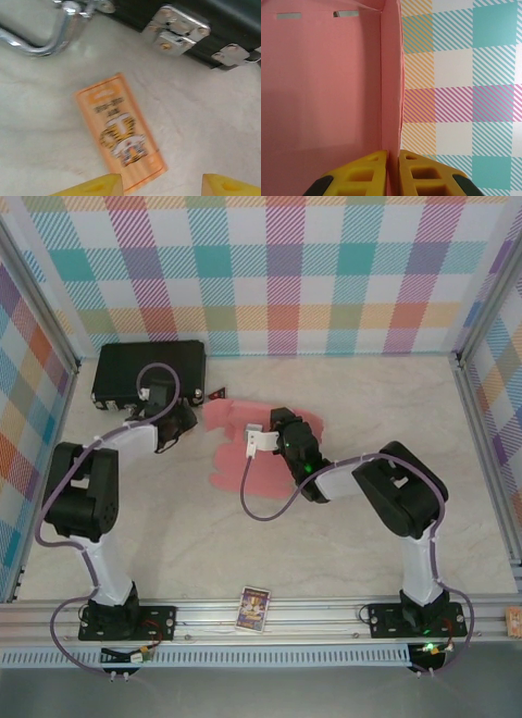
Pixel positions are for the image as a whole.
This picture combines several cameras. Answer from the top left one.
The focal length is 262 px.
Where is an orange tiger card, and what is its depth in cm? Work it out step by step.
Location: (120, 132)
Edge pixels: (97, 83), (145, 183)
Size in the image = sqrt((145 - 97)^2 + (183 - 83)^2) = 111 px
Actual size ≈ 5.8 cm
Distance = focal length * actual size / size in the image = 262 * 5.8 / 111 = 13.7 cm
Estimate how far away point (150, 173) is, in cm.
14.0
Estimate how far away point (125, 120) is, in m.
0.140
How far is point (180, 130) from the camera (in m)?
0.166
